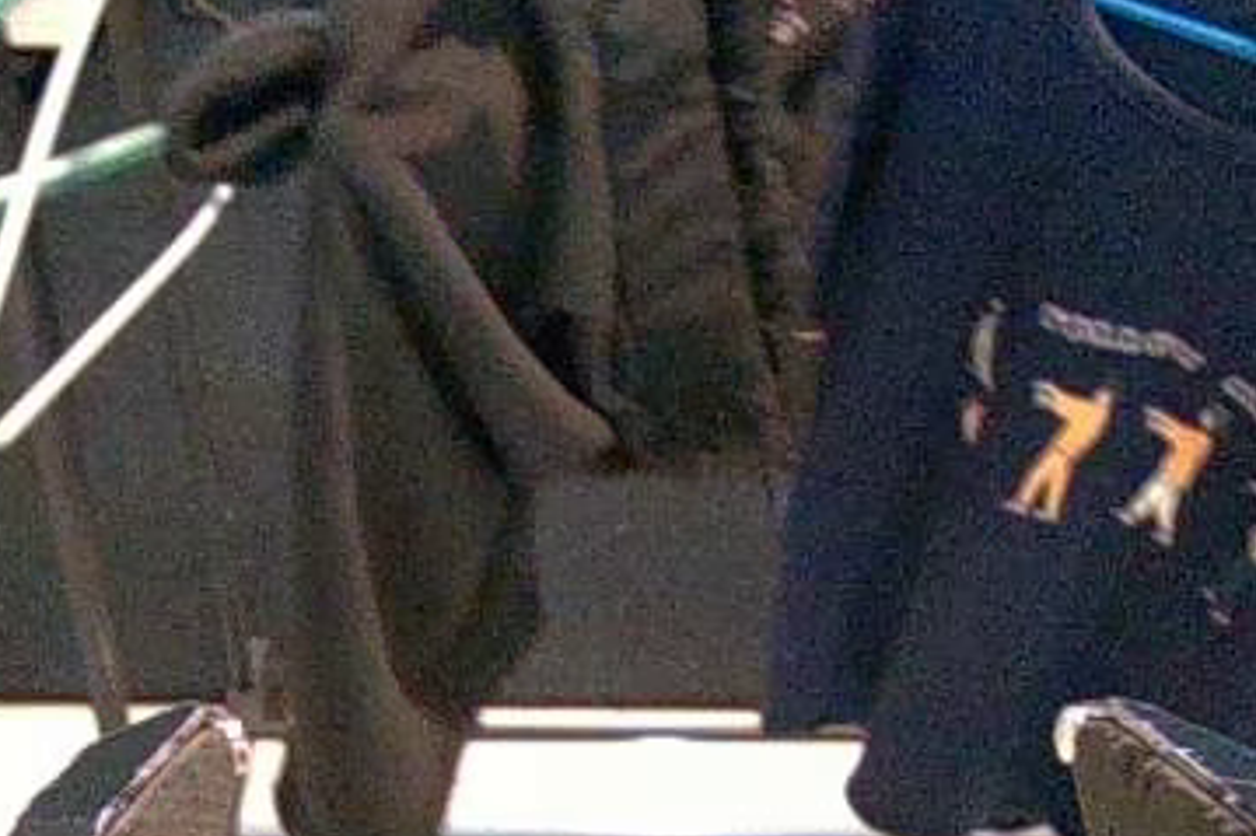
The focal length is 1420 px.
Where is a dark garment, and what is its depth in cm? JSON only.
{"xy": [540, 106], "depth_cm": 43.4}
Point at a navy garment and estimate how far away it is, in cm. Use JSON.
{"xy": [1240, 390], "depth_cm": 55.7}
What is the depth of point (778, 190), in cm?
46.0
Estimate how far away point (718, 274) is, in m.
0.461
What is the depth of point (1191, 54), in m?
0.487
